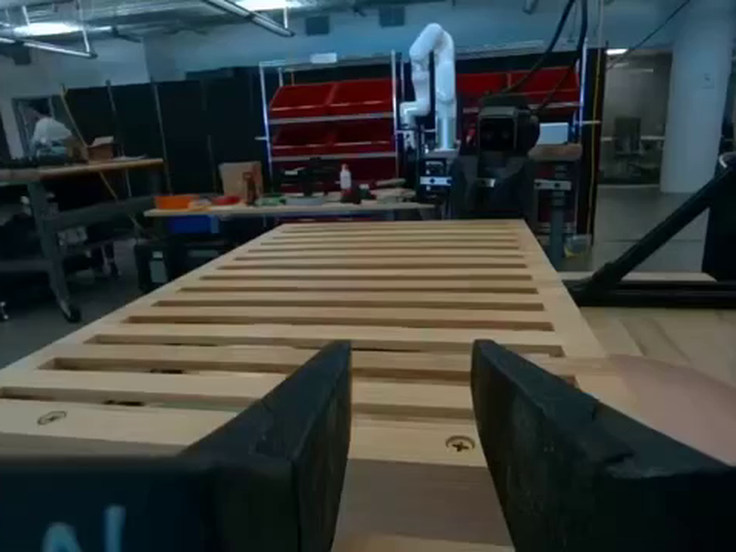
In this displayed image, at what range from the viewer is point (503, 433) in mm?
87

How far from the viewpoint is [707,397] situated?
1.471 feet

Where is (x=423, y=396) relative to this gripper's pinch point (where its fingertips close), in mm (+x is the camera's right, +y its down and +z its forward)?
(8, 22, 65)

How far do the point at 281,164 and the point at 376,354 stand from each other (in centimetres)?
383.2

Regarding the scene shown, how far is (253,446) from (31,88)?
6100 millimetres

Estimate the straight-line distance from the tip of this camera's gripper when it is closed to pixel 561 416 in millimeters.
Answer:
42

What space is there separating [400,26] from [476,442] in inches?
211.53

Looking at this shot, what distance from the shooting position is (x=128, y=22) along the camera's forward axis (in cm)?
489.6

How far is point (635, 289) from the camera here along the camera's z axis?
745 mm

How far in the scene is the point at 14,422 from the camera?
6.74 inches

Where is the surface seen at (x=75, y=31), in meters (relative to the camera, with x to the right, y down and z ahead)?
(-2.865, -2.399, 4.873)

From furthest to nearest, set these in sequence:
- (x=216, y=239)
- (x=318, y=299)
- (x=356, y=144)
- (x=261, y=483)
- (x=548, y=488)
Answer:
(x=356, y=144) → (x=216, y=239) → (x=318, y=299) → (x=548, y=488) → (x=261, y=483)

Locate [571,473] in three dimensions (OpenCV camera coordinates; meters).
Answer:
(0.027, 0.026, 0.064)

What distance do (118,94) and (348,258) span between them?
15.211 ft

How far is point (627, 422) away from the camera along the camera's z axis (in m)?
0.07

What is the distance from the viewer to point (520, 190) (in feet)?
1.78

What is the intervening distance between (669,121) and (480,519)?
5.30 meters

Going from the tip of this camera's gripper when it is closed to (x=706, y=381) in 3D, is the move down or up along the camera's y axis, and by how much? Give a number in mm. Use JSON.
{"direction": "down", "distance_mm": 79}

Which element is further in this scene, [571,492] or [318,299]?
[318,299]

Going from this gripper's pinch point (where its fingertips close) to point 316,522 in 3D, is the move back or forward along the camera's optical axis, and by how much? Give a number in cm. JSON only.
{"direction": "back", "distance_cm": 3.9}

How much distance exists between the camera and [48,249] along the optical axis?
10.705 feet

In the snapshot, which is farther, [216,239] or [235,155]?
[235,155]

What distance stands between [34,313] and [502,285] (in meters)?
3.92

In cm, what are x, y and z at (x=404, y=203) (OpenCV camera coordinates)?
(19.8, -40.0, 273.6)

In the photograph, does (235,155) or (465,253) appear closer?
(465,253)

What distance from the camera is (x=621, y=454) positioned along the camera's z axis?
0.06 meters

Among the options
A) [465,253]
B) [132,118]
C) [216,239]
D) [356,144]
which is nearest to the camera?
[465,253]
